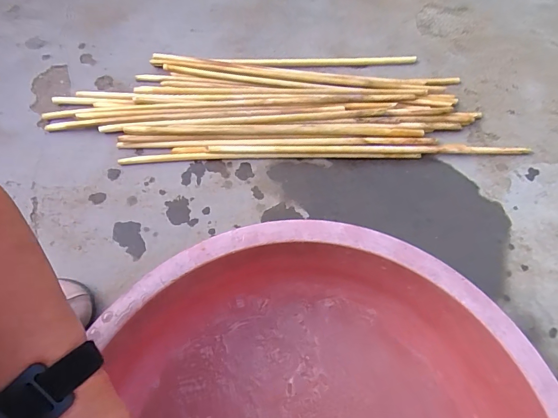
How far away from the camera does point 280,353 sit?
0.46 m

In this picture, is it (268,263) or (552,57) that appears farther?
(552,57)

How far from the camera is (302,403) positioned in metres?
0.43

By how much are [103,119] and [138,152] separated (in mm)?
91

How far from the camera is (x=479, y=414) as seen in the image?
0.40 meters

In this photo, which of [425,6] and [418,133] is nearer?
[418,133]

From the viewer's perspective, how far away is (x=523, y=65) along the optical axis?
63.7 centimetres

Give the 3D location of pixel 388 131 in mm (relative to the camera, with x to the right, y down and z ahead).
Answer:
(175, -123, 599)

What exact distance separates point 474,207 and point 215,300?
15.91 inches

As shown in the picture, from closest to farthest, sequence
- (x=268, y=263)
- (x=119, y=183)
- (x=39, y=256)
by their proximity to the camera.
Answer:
1. (x=39, y=256)
2. (x=268, y=263)
3. (x=119, y=183)

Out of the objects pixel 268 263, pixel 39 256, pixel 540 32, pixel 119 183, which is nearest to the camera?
pixel 39 256

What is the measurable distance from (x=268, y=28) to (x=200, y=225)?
0.41 meters

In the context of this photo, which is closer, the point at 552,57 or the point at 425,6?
the point at 552,57

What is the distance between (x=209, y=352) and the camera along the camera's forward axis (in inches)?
17.93

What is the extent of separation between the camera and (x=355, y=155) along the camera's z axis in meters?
0.61

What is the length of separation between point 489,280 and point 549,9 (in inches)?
20.51

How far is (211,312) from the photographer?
0.46 metres

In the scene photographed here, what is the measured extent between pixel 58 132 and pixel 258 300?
455 millimetres

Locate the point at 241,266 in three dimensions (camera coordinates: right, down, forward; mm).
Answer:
(-43, 66, 430)

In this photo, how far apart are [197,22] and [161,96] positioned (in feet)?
0.68

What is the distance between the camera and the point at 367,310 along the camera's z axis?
18.74 inches

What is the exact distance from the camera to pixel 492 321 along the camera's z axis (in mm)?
370

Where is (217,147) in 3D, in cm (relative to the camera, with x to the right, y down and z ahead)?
(-9.9, -10.0, 60.6)
